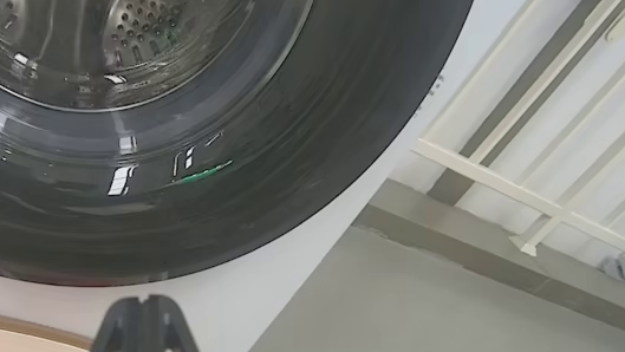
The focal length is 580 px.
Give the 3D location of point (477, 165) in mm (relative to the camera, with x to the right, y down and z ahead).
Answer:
(421, -17, 1718)

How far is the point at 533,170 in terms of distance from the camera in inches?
70.62

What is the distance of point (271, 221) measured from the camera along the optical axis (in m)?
0.480

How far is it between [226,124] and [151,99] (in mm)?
61

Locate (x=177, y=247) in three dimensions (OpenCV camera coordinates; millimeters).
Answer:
(-108, 58, 466)

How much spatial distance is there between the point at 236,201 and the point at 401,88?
5.70 inches

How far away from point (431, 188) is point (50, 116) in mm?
1454

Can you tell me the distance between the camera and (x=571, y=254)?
2.007 meters

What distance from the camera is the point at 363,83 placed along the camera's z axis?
446mm

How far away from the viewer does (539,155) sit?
5.787 feet

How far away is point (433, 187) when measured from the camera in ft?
5.791

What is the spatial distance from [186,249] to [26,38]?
0.206 metres

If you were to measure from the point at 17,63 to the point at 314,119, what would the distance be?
0.224 meters

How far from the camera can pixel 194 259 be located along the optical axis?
1.564 feet

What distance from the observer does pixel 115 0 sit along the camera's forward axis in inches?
16.15

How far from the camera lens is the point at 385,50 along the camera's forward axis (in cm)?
43.5

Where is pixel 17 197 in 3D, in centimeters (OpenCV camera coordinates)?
(-22.2, 1.3, 40.6)
